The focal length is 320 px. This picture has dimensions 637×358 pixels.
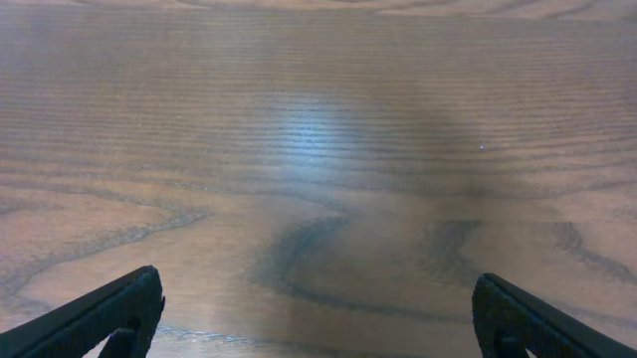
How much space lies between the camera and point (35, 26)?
252 mm

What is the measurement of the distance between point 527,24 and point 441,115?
13.0cm

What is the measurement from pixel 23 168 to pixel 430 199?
0.823ft

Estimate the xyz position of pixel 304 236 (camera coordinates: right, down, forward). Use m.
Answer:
(-0.006, 0.033, 0.183)

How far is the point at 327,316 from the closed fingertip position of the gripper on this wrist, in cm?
7.9

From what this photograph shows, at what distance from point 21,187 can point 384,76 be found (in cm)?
24.6

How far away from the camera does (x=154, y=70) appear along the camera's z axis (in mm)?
235

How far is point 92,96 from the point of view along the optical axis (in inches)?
8.77

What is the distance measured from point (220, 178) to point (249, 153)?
0.078ft

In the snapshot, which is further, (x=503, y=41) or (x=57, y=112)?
(x=503, y=41)

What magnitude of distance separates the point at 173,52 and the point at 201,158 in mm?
99

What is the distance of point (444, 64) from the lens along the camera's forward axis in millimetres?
243

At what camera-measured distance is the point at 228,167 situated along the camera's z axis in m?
0.201

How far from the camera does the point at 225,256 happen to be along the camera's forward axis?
17.7 cm

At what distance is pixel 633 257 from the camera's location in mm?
181

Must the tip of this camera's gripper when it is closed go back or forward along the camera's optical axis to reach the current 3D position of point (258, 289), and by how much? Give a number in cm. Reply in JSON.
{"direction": "forward", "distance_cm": 7.5}

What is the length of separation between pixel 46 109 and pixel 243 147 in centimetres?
14.0

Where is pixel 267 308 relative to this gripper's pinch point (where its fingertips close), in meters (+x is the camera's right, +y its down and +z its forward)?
(-0.025, 0.033, 0.071)

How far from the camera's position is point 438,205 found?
0.193m

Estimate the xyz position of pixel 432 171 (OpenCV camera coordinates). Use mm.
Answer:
(73, -4, 203)

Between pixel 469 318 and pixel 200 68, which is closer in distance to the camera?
pixel 469 318

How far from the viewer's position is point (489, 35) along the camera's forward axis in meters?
0.258

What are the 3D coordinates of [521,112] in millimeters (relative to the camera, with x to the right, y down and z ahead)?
(144, -45, 224)

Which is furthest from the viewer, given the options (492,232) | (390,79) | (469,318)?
(390,79)

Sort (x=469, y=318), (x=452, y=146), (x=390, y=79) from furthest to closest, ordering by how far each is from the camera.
(x=390, y=79), (x=452, y=146), (x=469, y=318)

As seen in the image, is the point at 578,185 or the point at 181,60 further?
the point at 181,60

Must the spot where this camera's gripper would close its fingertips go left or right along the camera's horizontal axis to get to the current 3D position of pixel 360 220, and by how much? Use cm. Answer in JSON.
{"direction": "right", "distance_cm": 2.6}
